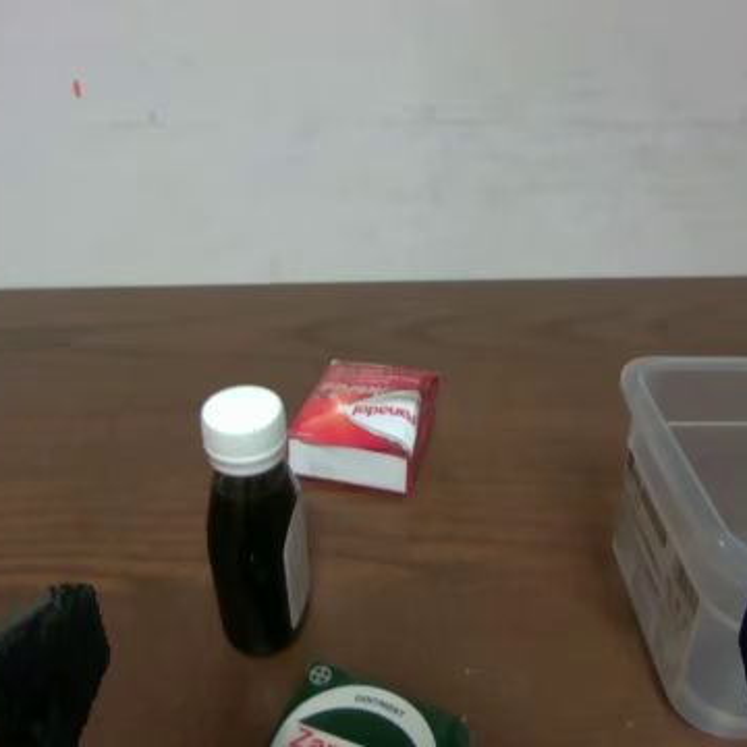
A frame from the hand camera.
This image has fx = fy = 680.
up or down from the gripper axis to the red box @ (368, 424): Down.
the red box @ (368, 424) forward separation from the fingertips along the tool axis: 24.8 cm.
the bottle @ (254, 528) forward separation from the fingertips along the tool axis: 12.9 cm.
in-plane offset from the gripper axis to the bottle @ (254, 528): Left by 5.7 cm, down by 8.9 cm.
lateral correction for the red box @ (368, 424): Left.
